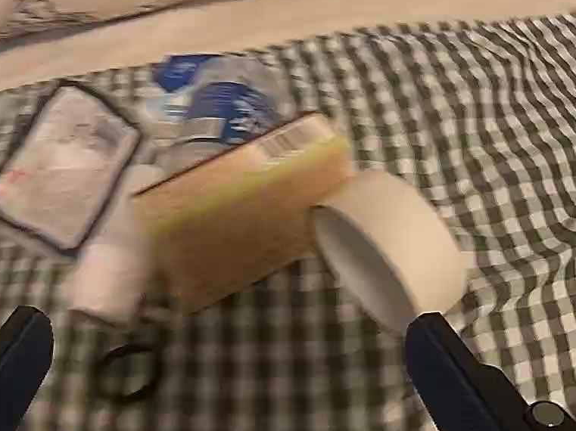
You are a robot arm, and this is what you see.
1. the tan box at 224,223 how wide
Answer in a sentence.
It's about 10.6 cm across.
2. At what distance from the camera does the tan box at 224,223 appear? Tell me briefly.
Roughly 21.4 cm from the viewpoint.
